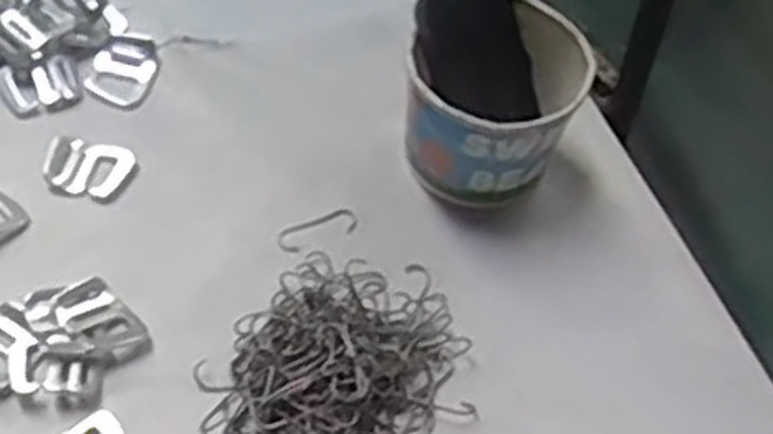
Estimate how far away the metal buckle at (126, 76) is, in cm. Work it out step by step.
Endpoints: (85, 72), (158, 72)
Actual span ≈ 4.2 cm
Apparent span = 158 - 85 = 73 px
Focal length ≈ 1030 px
Distance from the camera = focal length · actual span / apparent span = 1030 · 4.2 / 73 = 59.3 cm
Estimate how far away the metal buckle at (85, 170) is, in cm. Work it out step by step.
Endpoints: (46, 157), (135, 175)
Actual span ≈ 5.0 cm
Apparent span = √((135 - 46)² + (175 - 157)²) = 91 px
Distance from the camera = focal length · actual span / apparent span = 1030 · 5.0 / 91 = 56.6 cm
